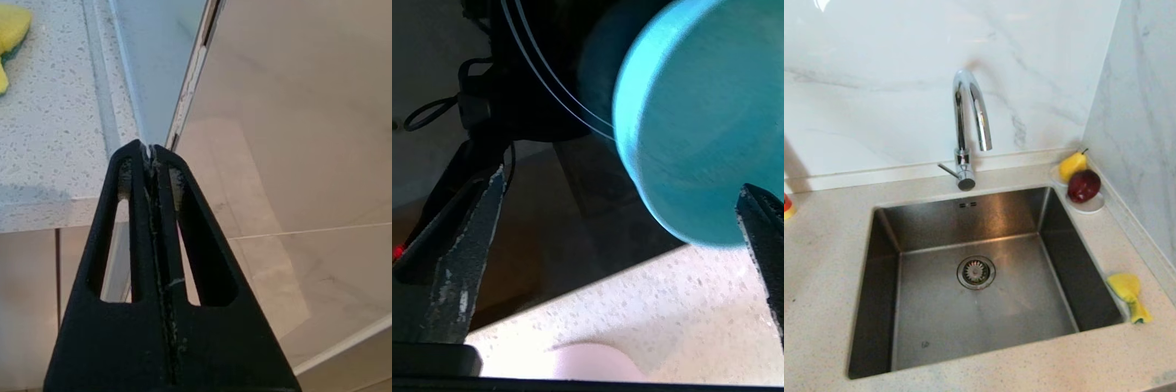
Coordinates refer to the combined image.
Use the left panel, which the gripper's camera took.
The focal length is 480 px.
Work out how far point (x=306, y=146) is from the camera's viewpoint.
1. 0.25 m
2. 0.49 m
1. 0.25 m
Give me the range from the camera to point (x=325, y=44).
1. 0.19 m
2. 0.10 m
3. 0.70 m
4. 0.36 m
1. 0.19 m
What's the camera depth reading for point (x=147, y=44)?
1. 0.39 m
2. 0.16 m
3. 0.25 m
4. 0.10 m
3. 0.25 m
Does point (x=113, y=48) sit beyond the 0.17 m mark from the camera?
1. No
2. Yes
2. Yes
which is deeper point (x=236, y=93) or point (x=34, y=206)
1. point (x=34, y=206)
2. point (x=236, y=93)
1. point (x=34, y=206)
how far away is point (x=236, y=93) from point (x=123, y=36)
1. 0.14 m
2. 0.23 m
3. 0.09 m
1. 0.14 m
